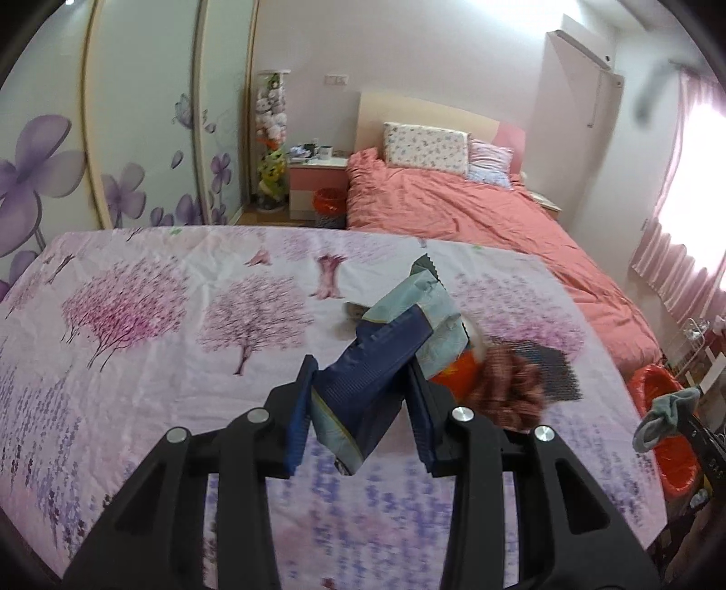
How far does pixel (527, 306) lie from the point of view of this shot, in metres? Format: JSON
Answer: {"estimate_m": 0.363}
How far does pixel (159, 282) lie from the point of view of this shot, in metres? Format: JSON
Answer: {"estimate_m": 0.306}
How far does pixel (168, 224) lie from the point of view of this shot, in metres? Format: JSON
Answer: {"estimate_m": 1.051}
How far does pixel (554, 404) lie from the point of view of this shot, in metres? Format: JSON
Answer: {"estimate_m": 0.236}
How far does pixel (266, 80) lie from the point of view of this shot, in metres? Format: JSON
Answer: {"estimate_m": 1.470}
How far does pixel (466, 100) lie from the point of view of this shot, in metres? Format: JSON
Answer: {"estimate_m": 1.731}
